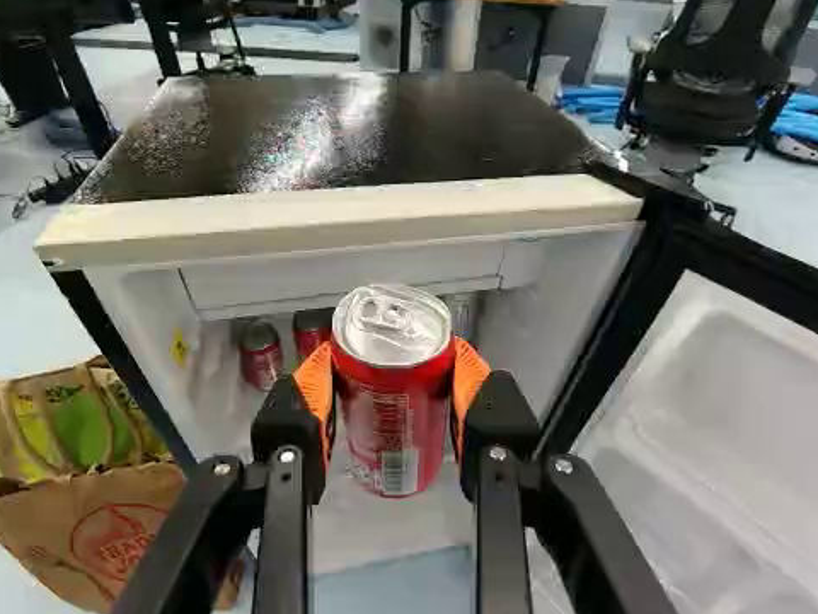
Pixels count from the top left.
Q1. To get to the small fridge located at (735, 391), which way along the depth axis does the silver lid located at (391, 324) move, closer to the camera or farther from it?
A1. farther

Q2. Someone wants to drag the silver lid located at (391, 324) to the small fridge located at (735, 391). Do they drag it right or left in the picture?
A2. right

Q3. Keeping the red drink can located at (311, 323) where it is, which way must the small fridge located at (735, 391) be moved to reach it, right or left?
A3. left

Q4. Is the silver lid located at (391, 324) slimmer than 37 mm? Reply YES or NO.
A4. NO

